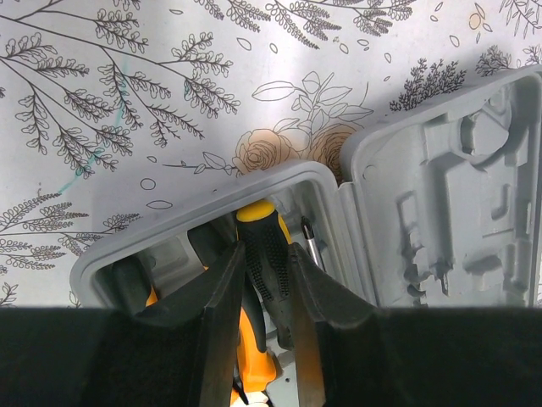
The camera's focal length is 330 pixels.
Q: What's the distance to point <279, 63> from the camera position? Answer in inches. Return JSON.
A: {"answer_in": 5.8}
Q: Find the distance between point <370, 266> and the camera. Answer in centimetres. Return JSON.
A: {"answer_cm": 18.0}
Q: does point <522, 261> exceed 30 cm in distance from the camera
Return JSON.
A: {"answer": false}
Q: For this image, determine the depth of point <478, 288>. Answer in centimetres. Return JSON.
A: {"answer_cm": 22.3}
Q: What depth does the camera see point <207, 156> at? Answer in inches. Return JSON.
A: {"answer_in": 6.0}
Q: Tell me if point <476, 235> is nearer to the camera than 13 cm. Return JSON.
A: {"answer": false}
